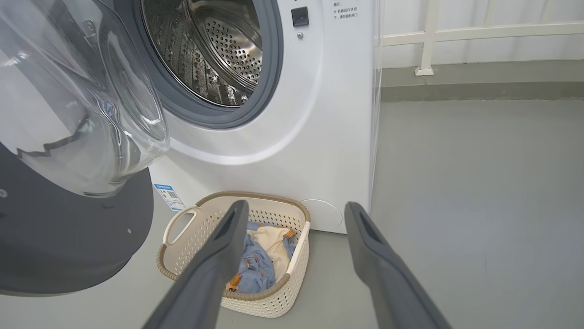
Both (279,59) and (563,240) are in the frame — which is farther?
(563,240)

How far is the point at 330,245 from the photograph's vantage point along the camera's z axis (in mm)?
564

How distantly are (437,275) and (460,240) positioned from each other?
4.02 inches

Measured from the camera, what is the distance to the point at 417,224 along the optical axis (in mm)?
569

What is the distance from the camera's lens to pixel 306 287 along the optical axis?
0.497 meters

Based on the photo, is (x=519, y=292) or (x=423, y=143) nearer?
(x=519, y=292)

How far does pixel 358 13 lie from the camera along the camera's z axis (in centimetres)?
29.2

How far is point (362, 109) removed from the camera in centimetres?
36.4

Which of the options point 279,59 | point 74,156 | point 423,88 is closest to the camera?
point 74,156

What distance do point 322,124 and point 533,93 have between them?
3.207 ft

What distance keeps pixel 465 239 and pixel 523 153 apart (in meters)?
0.384

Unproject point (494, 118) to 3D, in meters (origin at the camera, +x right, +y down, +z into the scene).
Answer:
(0.698, -0.158, 0.851)

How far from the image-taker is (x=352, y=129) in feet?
1.278

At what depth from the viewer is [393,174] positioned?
2.347 ft

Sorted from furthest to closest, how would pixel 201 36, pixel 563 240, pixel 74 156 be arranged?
pixel 201 36, pixel 563 240, pixel 74 156

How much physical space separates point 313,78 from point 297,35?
2.44 inches

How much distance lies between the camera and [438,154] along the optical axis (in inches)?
29.69

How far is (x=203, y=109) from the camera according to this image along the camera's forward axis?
0.503m

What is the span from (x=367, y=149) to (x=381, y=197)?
0.959ft

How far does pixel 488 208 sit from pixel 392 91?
0.624m

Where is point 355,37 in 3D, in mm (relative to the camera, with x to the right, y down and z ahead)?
(78, -157, 309)

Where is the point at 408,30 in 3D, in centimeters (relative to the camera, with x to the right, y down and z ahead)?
(47.3, -54.7, 101.5)

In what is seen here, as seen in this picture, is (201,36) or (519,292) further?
(201,36)
